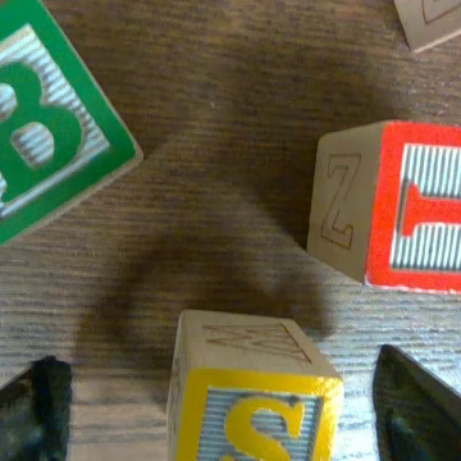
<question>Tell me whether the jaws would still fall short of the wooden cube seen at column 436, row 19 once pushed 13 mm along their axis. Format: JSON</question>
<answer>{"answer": true}</answer>
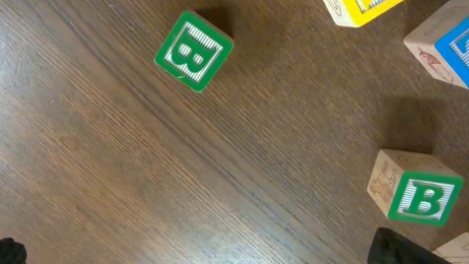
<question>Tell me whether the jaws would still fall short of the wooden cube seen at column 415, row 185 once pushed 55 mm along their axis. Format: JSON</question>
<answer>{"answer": true}</answer>
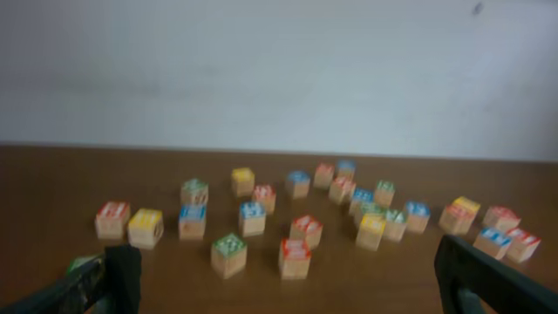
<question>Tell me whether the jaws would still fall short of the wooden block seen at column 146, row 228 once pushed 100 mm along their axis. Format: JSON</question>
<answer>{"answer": true}</answer>
